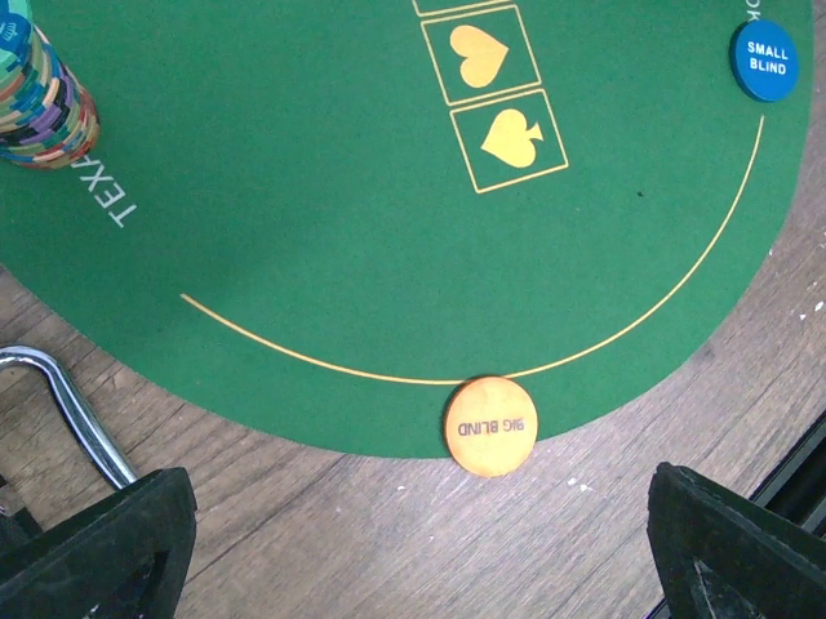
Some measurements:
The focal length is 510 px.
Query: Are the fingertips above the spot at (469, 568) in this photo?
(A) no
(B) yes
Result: B
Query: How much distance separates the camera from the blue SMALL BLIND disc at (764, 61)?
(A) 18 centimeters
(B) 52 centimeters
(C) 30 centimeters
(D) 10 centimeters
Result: C
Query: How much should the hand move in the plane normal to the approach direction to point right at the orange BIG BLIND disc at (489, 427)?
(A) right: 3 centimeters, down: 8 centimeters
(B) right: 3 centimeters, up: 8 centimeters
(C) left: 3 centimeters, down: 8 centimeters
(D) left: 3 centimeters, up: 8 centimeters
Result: A
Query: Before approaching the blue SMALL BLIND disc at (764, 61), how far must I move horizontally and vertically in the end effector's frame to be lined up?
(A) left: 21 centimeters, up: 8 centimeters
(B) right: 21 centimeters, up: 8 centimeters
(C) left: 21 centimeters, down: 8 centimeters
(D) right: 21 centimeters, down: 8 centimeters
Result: B
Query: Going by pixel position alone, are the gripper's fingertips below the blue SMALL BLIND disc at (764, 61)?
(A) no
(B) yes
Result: B
